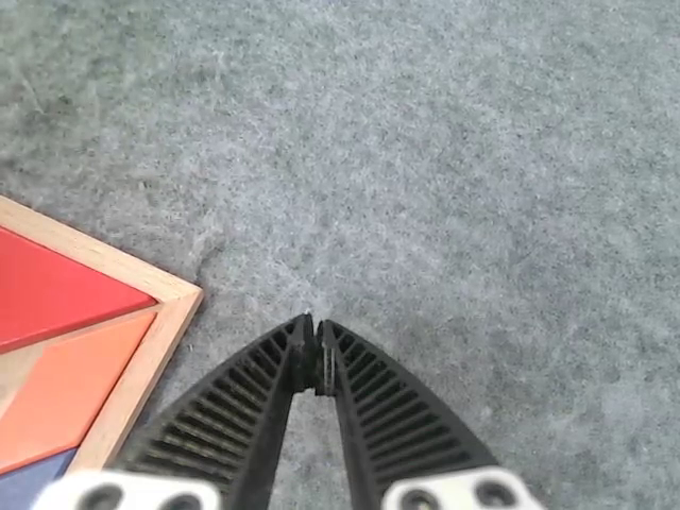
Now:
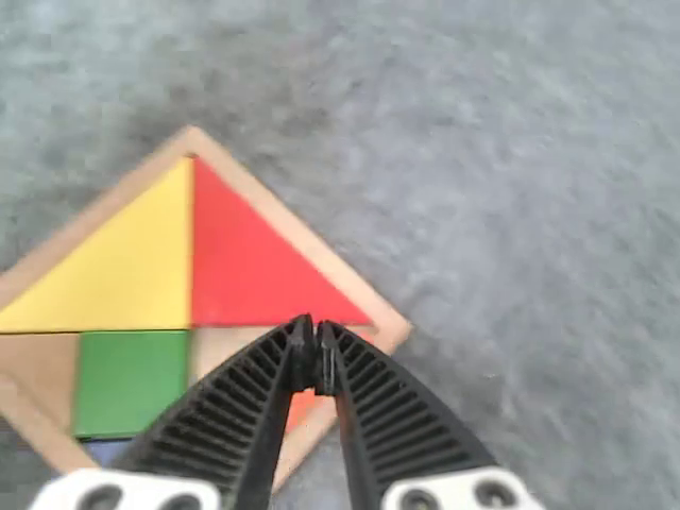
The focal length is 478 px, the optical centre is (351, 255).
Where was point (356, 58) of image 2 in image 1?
[90, 37]
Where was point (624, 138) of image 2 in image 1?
[397, 44]
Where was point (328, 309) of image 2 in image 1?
[103, 299]
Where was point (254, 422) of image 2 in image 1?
on the gripper
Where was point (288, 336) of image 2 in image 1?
on the gripper
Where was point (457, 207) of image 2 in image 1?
[234, 157]
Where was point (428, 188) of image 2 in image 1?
[198, 146]
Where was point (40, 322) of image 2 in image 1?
out of view
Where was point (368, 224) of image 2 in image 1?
[137, 201]
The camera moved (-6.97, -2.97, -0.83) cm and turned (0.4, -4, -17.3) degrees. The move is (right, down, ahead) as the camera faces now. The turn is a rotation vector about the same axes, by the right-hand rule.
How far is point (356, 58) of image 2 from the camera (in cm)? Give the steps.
In image 1: (90, 37)
Lens distortion: small
With the camera's turn undone = (90, 37) rotated by (-0.4, 4, 17.3) degrees = (205, -13)
Shift in x = 205 - 356 = -151 px
Pixels from centre = 205 - 351 = -146 px
Depth = (focal length · move right - pixels from centre · move ahead) / shift = (478 · (-6.97) - (-146) · (-0.83)) / (-151) = (-3331.66 - 121.18) / (-151) = -3452.84 / (-151) = 22.9 cm
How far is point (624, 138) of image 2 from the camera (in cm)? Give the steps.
In image 1: (397, 44)
Lens distortion: small
With the camera's turn undone = (397, 44) rotated by (-0.4, 4, 17.3) degrees = (491, 74)
Shift in x = 491 - 624 = -133 px
Pixels from centre = 491 - 351 = 140 px
Depth = (focal length · move right - pixels from centre · move ahead) / shift = (478 · (-6.97) - 140 · (-0.83)) / (-133) = (-3331.66 - (-116.2)) / (-133) = -3215.46 / (-133) = 24.2 cm
